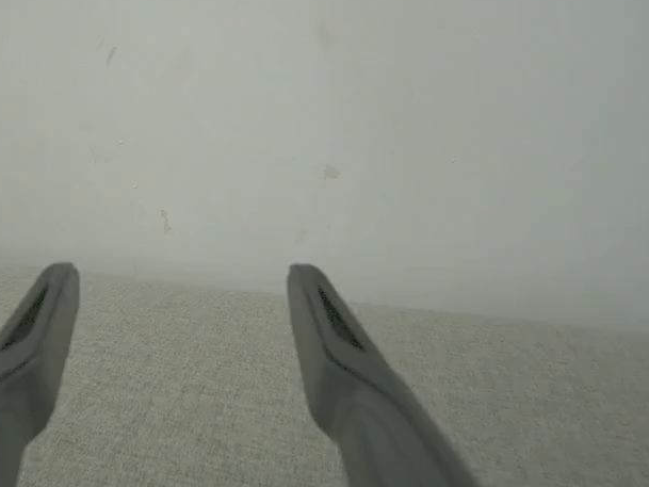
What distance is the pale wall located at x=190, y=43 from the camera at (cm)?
32.9 centimeters.
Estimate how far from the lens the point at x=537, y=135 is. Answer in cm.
34.1 centimeters.
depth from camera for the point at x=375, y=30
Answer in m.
0.318 meters.
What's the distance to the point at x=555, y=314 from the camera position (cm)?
39.8 centimeters.
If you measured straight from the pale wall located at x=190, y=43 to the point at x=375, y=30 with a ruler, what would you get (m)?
0.115 meters.
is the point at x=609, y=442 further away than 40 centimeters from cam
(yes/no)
No.
